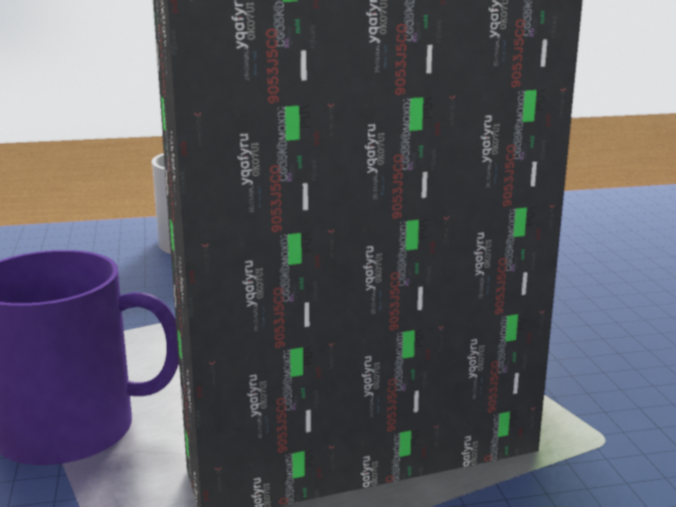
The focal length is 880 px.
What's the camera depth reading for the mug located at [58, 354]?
52.7 centimetres

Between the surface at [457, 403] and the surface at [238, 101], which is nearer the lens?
the surface at [238, 101]

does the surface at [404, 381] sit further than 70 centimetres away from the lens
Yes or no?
no

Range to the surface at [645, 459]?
55.7 centimetres

